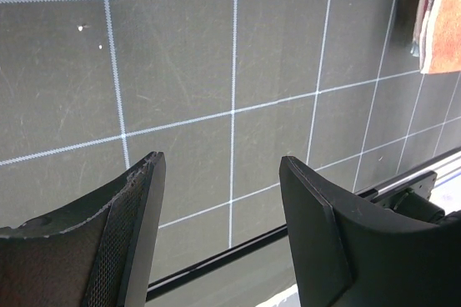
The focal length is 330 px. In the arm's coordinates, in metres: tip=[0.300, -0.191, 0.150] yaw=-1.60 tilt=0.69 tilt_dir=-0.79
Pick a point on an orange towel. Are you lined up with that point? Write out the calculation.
Orange towel: at (455, 21)
Going straight down, the gripper lands at: (136, 83)
Offset right in the picture ≈ 0.321 m
Offset up in the picture ≈ 0.039 m
Picture right, in the arm's axes = (cos(yaw), sin(yaw)) = (cos(-1.60), sin(-1.60)) = (-0.029, -1.000)
Picture up, in the arm's axes = (-sin(yaw), cos(yaw)) = (1.000, -0.029)
Move = offset right × picture right + offset up × picture up = 0.321 × (-0.029, -1.000) + 0.039 × (1.000, -0.029) = (0.030, -0.322) m
Target = tip + move = (0.300, -0.191) + (0.030, -0.322) = (0.330, -0.513) m
Length of the move = √(0.030² + (-0.322)²) = 0.323 m
Lined up (within 0.02 m)? 0.323 ≥ 0.02, so no
